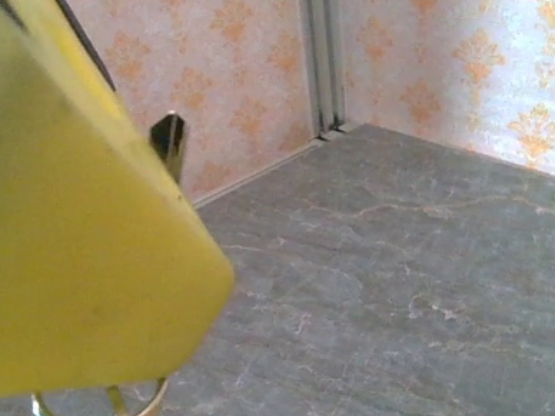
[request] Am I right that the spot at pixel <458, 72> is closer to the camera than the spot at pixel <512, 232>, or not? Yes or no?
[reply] No
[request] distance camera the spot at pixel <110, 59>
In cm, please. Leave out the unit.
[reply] 60.4
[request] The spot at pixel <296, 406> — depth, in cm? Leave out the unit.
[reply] 37.4
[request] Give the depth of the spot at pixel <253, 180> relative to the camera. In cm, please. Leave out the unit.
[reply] 65.6
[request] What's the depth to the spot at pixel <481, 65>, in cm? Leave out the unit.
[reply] 60.6
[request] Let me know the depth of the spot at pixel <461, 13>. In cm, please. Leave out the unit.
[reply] 60.2
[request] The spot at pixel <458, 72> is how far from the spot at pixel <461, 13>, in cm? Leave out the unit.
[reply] 5.9
